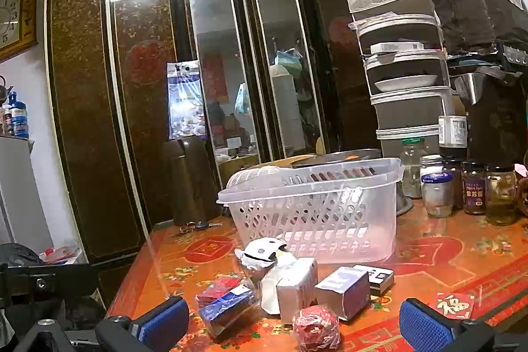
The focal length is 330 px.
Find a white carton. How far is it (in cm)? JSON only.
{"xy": [295, 289], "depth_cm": 34.3}
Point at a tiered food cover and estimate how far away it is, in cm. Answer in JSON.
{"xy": [406, 71], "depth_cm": 76.8}
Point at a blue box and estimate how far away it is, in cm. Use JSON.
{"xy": [228, 309], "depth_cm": 35.8}
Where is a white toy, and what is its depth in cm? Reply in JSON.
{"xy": [264, 252], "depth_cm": 46.2}
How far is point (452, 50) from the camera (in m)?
1.121
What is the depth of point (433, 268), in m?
0.426
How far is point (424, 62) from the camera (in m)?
0.746
